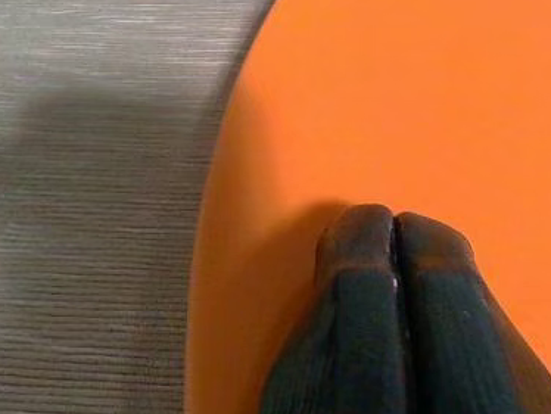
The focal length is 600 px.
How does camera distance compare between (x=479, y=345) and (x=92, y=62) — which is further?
(x=92, y=62)

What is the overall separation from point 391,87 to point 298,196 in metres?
0.034

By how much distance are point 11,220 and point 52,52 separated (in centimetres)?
6.0

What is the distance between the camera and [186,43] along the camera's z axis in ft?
0.560

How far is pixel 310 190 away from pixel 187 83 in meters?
0.059

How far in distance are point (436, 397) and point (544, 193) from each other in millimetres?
66

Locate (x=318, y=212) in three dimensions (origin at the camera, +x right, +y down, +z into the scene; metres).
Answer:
(0.009, 0.001, 0.116)

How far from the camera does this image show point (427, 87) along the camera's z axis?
0.421 feet

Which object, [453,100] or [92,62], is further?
[92,62]

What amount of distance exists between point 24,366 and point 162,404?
30mm

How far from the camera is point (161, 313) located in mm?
121

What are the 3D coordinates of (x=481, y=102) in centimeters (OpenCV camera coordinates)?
(4.4, -2.2, 12.4)

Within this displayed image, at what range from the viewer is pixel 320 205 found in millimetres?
116

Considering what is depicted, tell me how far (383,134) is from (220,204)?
0.037 m

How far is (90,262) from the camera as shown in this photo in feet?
0.432

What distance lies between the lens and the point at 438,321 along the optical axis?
0.064 meters

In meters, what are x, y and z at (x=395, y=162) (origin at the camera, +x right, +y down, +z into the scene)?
(0.024, -0.009, 0.118)

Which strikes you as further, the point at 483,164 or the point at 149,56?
the point at 149,56

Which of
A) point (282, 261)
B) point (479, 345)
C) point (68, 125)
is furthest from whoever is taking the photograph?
point (68, 125)

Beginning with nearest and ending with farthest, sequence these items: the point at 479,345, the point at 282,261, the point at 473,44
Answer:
the point at 479,345, the point at 282,261, the point at 473,44

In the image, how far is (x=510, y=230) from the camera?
107 mm

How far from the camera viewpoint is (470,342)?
62mm

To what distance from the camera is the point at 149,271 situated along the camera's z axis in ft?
0.417
